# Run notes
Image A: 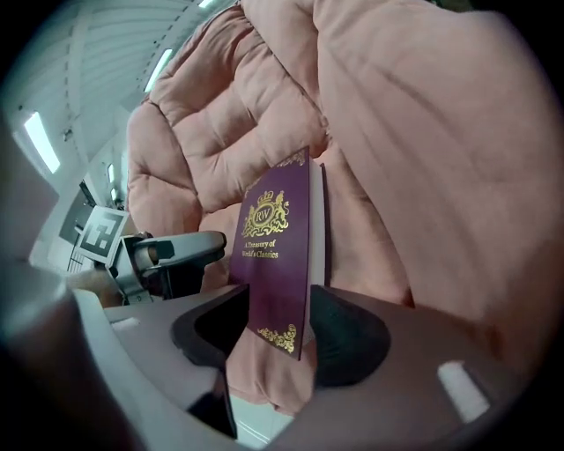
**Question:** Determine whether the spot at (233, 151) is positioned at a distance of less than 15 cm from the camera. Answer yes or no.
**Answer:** no

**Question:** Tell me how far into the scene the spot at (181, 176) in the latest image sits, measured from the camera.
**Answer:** 31.0 cm

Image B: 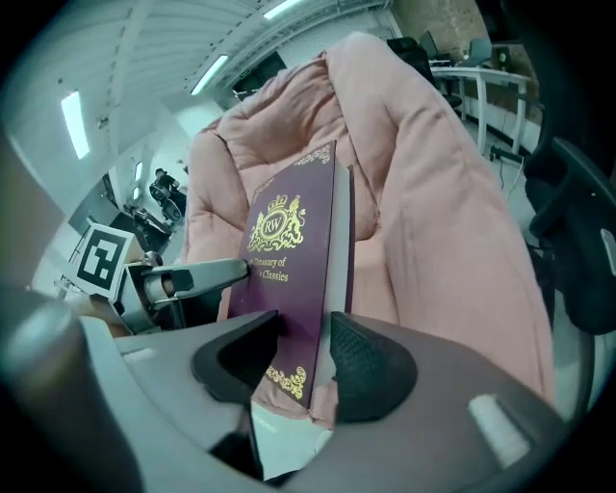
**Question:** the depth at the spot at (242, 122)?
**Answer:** 30.9 cm

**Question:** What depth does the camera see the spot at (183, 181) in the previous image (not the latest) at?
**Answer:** 31.7 cm

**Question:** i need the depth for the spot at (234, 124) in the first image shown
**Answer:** 23.9 cm

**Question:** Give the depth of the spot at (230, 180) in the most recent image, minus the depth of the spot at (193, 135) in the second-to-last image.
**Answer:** 12.3 cm

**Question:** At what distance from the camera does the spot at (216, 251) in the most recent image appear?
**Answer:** 34.2 cm

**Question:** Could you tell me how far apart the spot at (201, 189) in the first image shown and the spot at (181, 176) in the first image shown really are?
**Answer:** 7.6 cm

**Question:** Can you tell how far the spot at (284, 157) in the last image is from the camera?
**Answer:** 36.1 cm

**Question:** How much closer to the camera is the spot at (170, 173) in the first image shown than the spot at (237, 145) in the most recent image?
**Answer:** 5.8 cm

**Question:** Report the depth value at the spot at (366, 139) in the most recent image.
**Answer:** 22.7 cm

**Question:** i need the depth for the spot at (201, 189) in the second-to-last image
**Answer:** 32.2 cm

